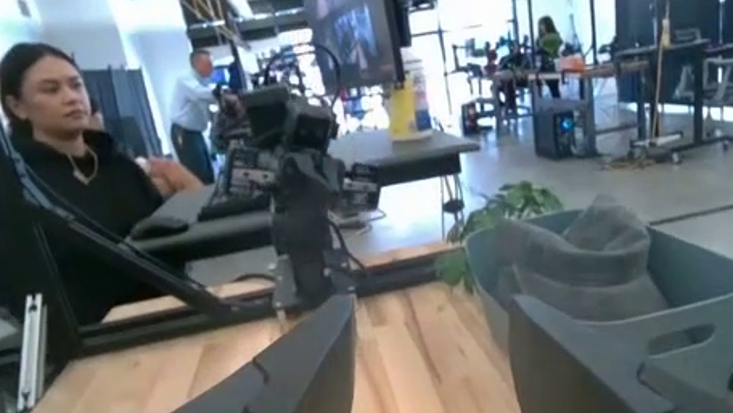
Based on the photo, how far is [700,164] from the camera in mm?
4132

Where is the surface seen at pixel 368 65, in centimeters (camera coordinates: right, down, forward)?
(0.7, -30.6, 114.9)

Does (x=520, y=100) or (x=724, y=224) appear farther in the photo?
(x=520, y=100)

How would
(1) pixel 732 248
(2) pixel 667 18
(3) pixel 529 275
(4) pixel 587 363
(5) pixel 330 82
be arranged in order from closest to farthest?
(4) pixel 587 363 → (3) pixel 529 275 → (5) pixel 330 82 → (1) pixel 732 248 → (2) pixel 667 18

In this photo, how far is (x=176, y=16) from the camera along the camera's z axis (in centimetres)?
468.8

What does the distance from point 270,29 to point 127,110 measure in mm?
1591

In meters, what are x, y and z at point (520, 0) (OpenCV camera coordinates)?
(1.460, -1.945, 4.944)

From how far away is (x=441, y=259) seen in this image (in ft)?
2.445

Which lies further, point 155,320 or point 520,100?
point 520,100

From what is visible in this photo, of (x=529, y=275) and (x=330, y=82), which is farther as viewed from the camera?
(x=330, y=82)

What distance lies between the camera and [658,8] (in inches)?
168.13

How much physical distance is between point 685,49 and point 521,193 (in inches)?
179.26

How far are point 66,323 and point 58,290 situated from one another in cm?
5.0

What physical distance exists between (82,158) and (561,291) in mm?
1104

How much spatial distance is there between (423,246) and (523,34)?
463.5 cm

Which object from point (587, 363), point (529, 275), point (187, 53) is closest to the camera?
point (587, 363)

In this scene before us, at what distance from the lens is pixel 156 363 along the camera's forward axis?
69.8 centimetres

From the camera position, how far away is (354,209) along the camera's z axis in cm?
64.2

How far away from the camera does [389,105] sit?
4.108ft

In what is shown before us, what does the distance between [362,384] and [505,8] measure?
507.0cm

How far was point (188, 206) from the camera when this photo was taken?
1252mm

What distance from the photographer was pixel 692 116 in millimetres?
4672

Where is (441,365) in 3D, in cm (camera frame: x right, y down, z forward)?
(8.5, 18.0, 57.9)
